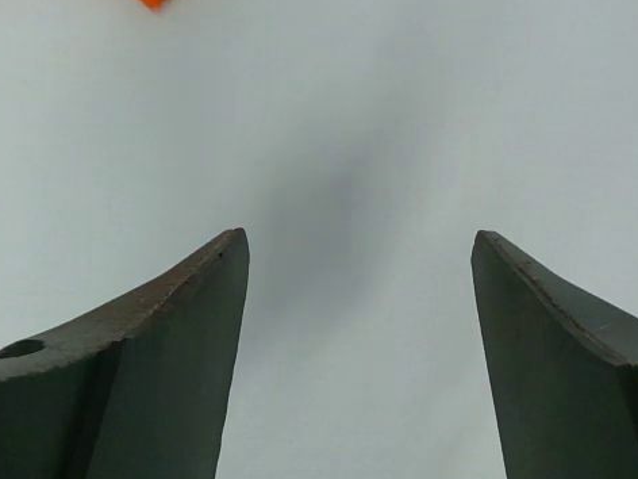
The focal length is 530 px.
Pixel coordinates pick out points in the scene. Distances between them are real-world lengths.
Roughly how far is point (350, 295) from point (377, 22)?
124 mm

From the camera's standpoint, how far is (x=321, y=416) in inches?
9.02

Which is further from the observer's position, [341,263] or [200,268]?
[341,263]

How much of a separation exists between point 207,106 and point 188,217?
0.048 m

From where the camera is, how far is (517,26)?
0.249 metres

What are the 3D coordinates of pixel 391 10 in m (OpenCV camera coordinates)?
(0.033, -0.104, 0.241)

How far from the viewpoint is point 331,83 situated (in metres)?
0.236

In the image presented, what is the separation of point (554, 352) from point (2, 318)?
210mm

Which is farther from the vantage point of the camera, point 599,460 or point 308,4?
point 308,4

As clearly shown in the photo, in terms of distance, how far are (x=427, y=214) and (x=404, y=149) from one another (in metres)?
0.031

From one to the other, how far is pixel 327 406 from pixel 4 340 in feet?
0.435

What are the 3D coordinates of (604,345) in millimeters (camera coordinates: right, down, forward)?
(40, 15, 71)

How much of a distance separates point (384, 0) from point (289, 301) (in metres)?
0.142

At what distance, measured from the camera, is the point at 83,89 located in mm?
224

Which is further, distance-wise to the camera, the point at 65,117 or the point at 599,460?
the point at 65,117

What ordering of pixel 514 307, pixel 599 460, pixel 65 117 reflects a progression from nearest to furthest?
pixel 599 460 → pixel 514 307 → pixel 65 117

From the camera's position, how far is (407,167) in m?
0.238

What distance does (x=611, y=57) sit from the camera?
25.5cm

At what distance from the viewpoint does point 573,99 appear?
9.88 inches

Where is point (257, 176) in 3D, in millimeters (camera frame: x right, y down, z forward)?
(-26, -27, 230)

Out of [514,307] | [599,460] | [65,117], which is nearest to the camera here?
[599,460]

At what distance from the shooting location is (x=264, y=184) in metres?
0.231

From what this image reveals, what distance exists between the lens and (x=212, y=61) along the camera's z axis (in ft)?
0.757
